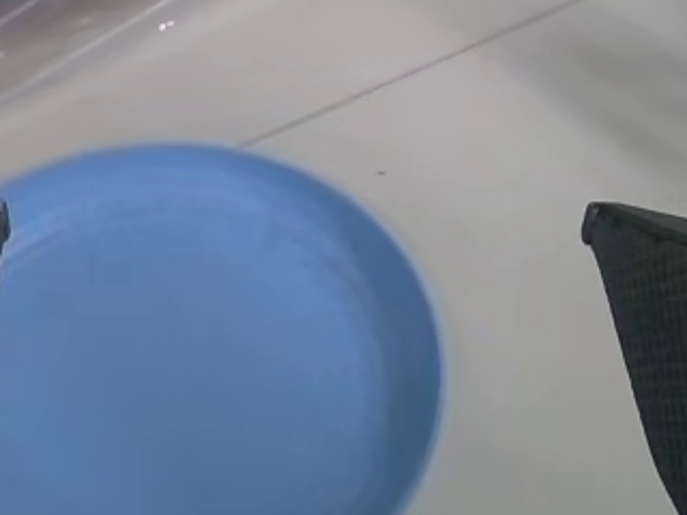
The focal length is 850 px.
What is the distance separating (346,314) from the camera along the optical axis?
301mm

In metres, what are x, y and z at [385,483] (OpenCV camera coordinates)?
(0.011, 0.064, 0.255)

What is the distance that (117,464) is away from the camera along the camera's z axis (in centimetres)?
25.9

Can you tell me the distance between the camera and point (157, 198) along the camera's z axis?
331mm

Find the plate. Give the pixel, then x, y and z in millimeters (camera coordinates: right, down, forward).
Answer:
(179, 380), at (-54, 41, 281)

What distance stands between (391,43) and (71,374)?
0.236 metres

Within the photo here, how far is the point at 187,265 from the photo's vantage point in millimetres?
314

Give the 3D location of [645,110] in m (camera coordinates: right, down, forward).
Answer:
(0.134, -0.067, 0.398)

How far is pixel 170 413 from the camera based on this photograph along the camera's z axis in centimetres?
27.3

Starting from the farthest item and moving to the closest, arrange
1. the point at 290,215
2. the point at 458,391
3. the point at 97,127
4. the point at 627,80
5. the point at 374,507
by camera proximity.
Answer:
the point at 627,80 → the point at 97,127 → the point at 290,215 → the point at 458,391 → the point at 374,507

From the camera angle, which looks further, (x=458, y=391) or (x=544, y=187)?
(x=544, y=187)

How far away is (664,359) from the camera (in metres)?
0.094

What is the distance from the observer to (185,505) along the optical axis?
0.826 ft

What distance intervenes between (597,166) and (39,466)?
9.80 inches

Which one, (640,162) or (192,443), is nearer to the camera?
(192,443)

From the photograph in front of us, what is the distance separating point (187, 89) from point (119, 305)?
0.132 m

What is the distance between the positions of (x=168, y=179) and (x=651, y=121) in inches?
8.44

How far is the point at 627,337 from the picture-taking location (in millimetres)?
102
